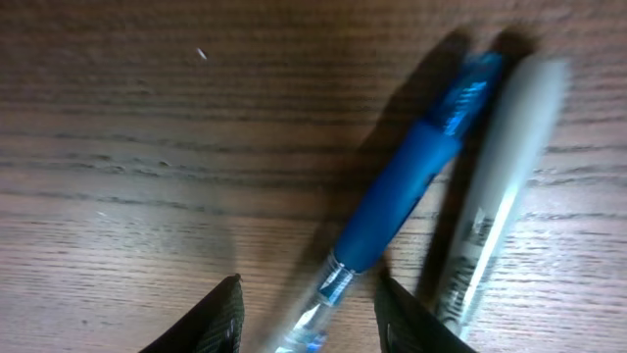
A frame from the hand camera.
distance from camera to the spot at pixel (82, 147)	3.6 inches.
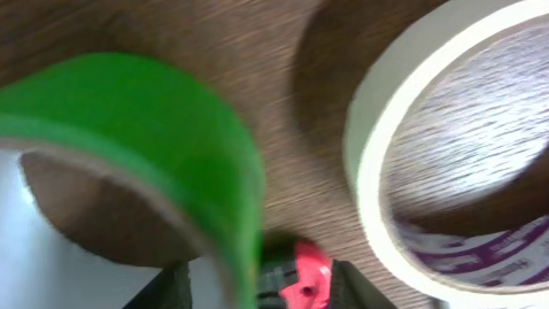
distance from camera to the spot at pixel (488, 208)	5.1 inches.
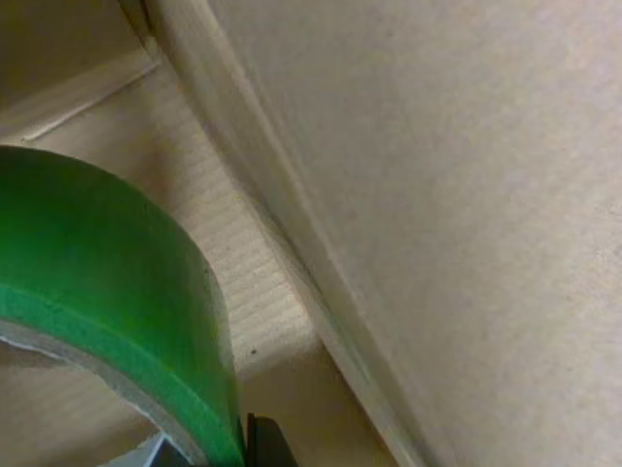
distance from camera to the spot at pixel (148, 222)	4.2 inches.
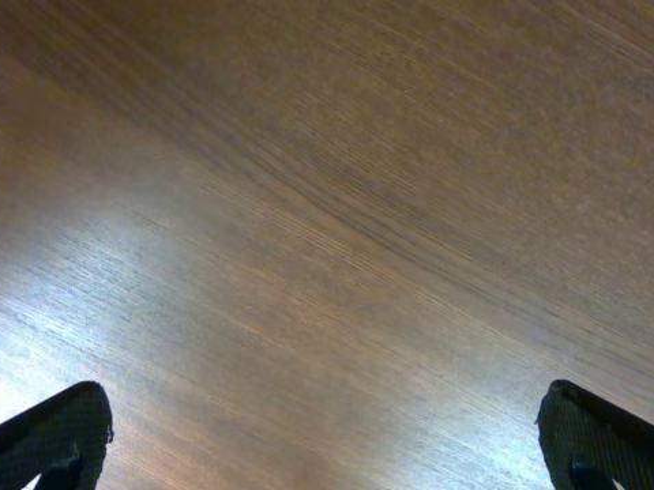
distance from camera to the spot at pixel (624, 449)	2.7 inches.
